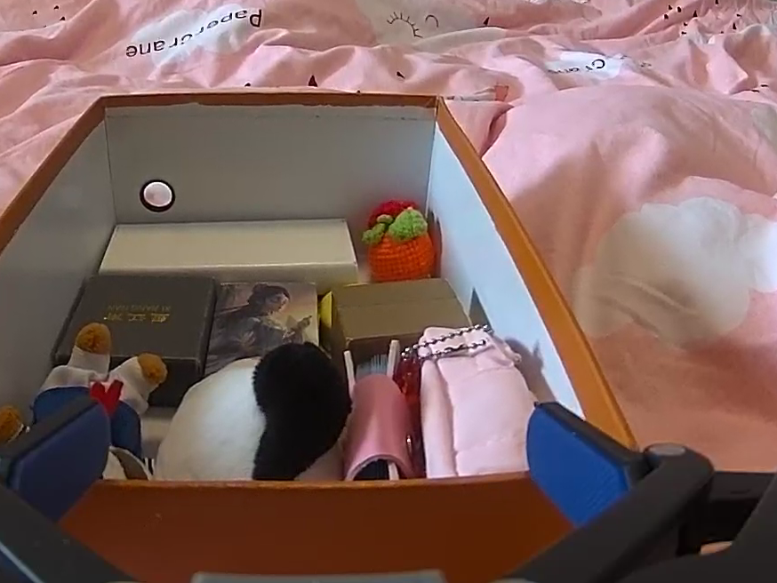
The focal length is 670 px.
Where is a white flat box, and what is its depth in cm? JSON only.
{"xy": [230, 246], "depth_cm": 41.1}
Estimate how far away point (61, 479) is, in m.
0.099
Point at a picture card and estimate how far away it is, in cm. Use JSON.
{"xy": [265, 315], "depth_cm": 35.7}
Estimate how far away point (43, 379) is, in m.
0.300
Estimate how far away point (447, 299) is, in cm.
31.3
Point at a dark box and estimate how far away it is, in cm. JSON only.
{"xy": [144, 315], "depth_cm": 33.8}
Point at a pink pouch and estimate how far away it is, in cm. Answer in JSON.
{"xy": [465, 388], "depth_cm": 22.1}
